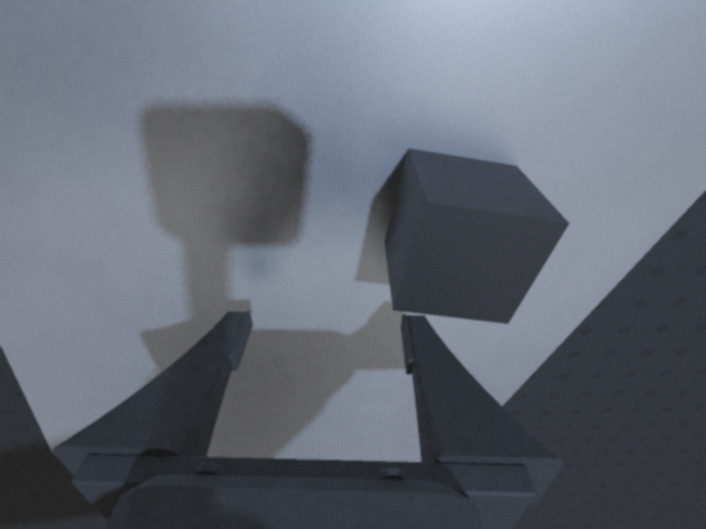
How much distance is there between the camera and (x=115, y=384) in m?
0.163

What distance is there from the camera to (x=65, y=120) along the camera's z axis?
9.4 cm

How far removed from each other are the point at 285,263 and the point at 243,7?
70 mm

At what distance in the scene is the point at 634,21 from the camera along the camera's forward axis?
0.081 m

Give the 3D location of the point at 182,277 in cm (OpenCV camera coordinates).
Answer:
(-5.9, 0.4, 12.5)

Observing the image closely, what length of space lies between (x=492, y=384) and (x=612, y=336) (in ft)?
0.170

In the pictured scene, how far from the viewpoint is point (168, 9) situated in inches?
3.12

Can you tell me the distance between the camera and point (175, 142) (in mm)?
97

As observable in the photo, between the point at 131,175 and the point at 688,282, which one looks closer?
the point at 131,175

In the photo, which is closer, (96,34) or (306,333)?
(96,34)

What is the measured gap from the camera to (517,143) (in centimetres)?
9.7

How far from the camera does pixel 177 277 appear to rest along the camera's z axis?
12.5cm

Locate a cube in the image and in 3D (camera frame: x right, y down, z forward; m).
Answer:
(467, 237), at (0.025, -0.006, 0.079)

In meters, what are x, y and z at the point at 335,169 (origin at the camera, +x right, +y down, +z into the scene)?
(-0.005, -0.027, 0.102)

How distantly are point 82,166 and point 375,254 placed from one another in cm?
8.8

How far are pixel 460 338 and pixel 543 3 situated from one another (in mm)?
109

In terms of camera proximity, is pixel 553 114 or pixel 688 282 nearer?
pixel 553 114

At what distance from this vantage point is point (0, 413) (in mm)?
182
